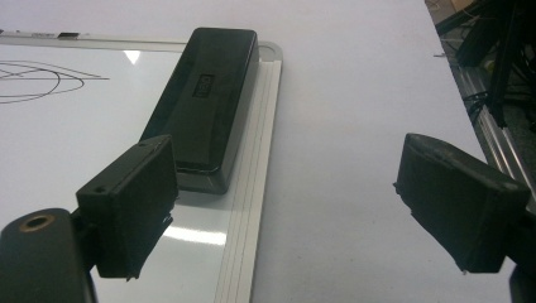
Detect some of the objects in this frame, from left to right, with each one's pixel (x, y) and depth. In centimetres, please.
whiteboard: [68, 110]; 21.0 cm
black whiteboard eraser: [204, 104]; 16.8 cm

